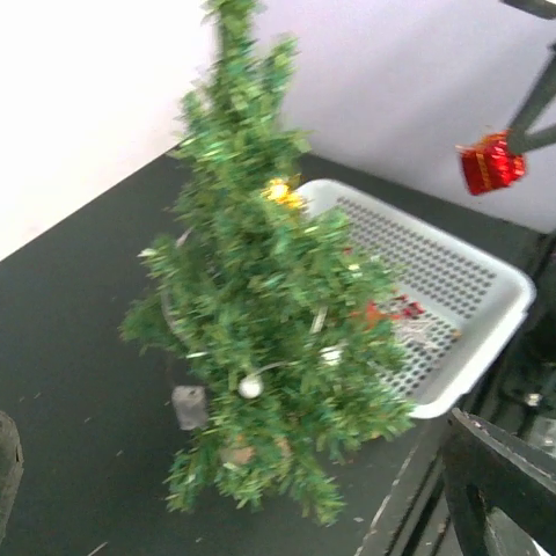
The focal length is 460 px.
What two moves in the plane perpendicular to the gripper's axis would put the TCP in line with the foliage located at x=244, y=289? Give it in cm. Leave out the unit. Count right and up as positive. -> (0.6, -6.0)
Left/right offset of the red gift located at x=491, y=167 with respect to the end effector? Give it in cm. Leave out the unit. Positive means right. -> 19.3
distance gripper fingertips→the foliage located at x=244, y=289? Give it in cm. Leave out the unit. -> 20.0
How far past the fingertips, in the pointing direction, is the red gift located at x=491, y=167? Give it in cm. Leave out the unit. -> 27.5
